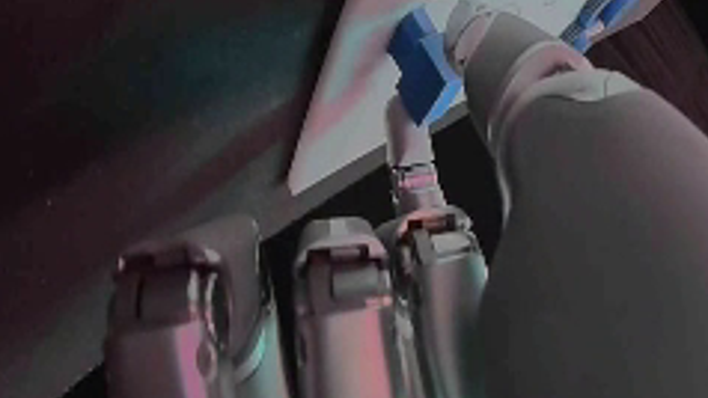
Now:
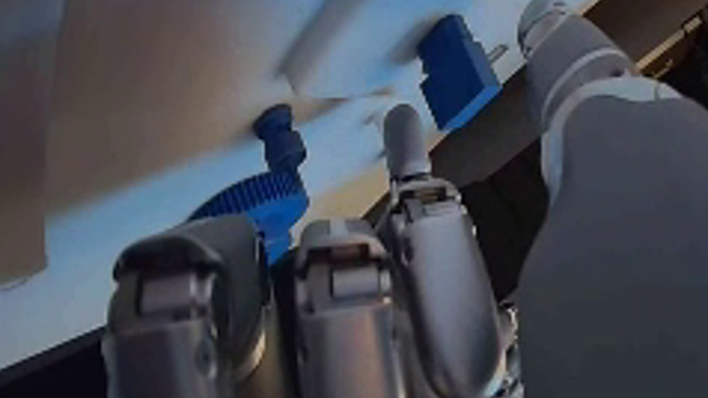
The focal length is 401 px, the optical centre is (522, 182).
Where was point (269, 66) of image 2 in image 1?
out of view
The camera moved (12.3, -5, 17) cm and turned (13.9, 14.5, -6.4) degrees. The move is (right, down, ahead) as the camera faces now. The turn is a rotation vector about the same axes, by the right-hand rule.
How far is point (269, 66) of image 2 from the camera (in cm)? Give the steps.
Match in image 1: out of view, so can't triangulate
Estimated depth ≈ 10.0 cm
